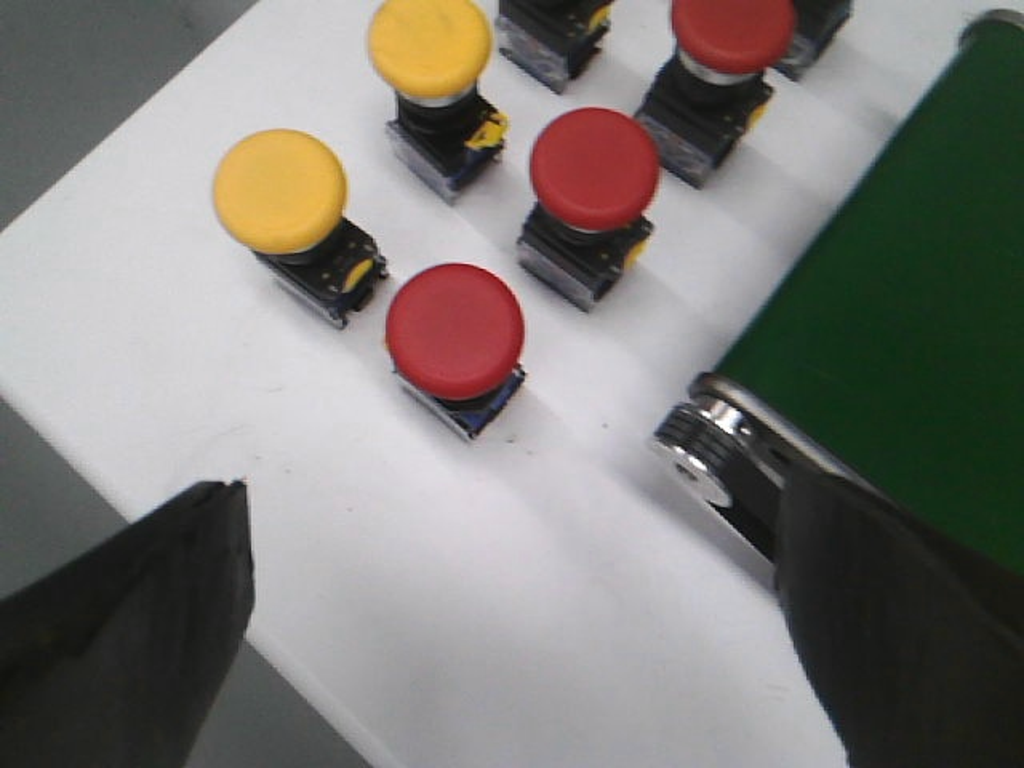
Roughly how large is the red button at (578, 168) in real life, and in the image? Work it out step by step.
Physical size ≈ 3.7 cm
Endpoints: (530, 168), (658, 168)
Apparent size = 658 - 530 = 128 px
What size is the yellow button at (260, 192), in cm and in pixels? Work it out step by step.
Physical size ≈ 3.7 cm
Endpoints: (213, 192), (346, 192)
Apparent size = 346 - 213 = 133 px
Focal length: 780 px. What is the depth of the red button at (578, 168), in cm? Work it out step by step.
Distance = focal length * physical size / apparent size = 780 * 3.7 / 128 = 22.5 cm
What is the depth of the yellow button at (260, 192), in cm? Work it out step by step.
Distance = focal length * physical size / apparent size = 780 * 3.7 / 133 = 21.7 cm
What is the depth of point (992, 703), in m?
0.067
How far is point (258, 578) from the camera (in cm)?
26.6
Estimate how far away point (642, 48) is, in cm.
32.5
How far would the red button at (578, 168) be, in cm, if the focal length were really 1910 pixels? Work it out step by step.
Distance = focal length * physical size / apparent size = 1910 * 3.7 / 128 = 55.2 cm
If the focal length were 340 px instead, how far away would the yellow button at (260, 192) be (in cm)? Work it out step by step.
Distance = focal length * physical size / apparent size = 340 * 3.7 / 133 = 9.5 cm
